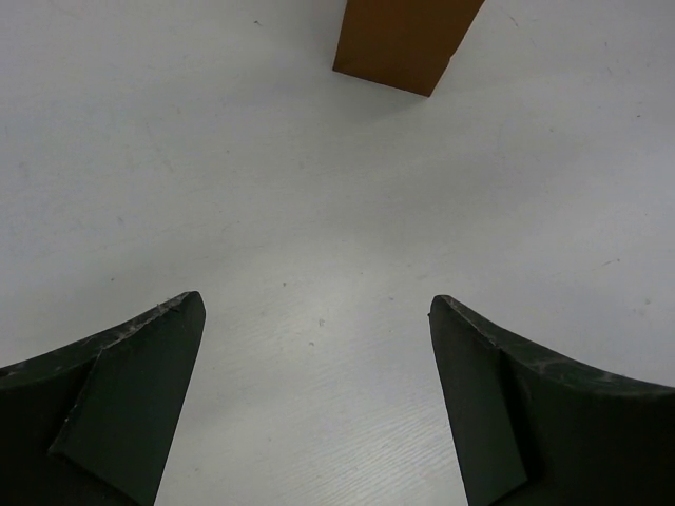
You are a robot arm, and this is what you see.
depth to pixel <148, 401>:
10.7 centimeters.
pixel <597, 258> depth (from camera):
41.7 centimeters.
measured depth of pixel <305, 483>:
31.0 centimeters.
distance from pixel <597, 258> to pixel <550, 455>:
42.2 centimeters.
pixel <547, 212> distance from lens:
42.6 centimeters.
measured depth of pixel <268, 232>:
36.9 centimeters.
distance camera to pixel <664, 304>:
41.2 centimeters.
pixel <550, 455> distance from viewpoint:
6.8 centimeters.
